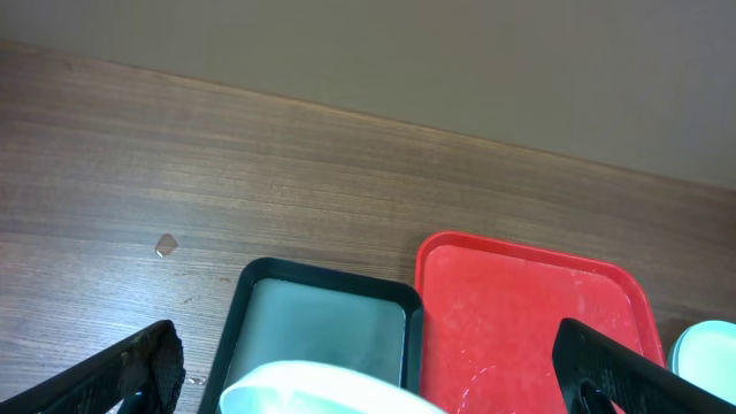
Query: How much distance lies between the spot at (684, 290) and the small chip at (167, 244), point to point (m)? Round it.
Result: 0.66 meters
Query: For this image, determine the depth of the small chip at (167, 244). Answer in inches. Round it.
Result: 16 inches
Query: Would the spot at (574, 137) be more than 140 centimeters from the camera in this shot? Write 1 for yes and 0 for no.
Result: 0
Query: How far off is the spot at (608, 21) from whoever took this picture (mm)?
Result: 405 millimeters
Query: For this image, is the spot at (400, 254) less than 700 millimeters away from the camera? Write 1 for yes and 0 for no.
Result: 1
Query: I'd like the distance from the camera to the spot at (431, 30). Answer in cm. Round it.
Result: 44 centimeters
